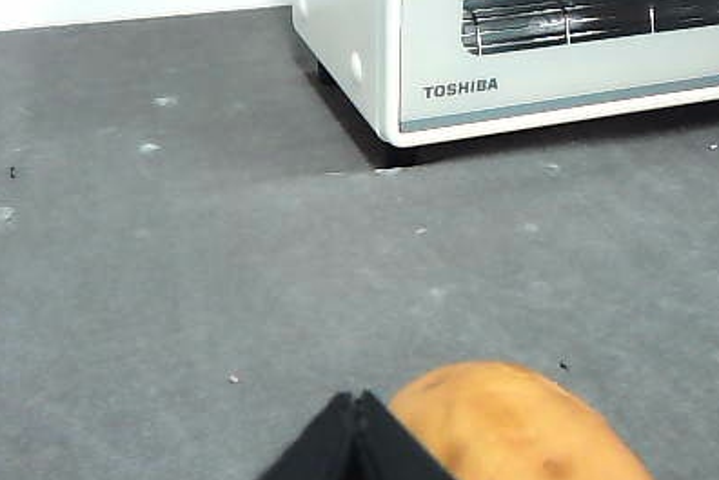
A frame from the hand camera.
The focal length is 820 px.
<question>In the image from the wrist camera, what shift lines the gripper up on the oven? Give it in centimetres. Just the number. Use signs: + is right and up.</question>
<answer>(+15.0, +4.0)</answer>
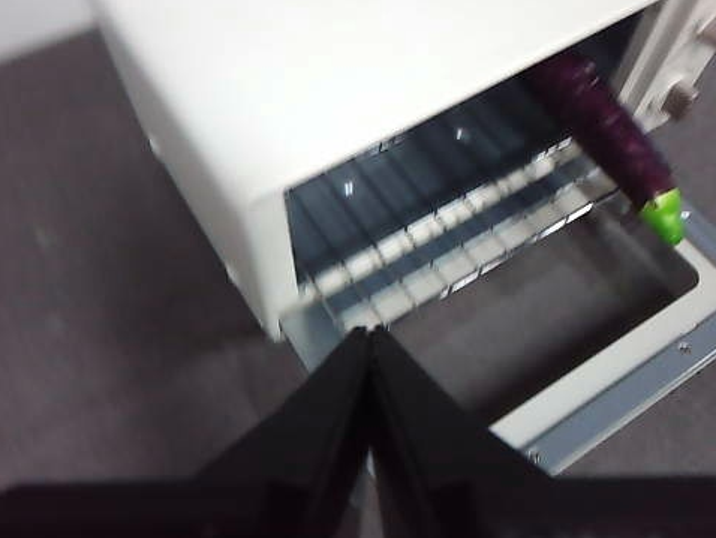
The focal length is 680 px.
<question>In the image from the wrist camera, what shift lines the gripper up on the oven? Give it in centimetres. Just the number. Count right and up as positive.</question>
<answer>(-2.3, +4.0)</answer>
